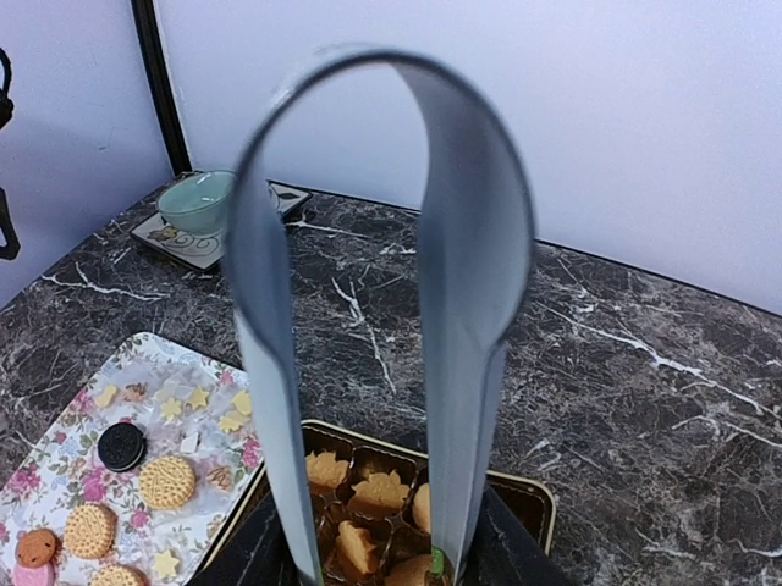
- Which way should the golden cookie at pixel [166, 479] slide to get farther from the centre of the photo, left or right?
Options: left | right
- left
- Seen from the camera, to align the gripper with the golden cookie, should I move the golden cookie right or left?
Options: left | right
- right
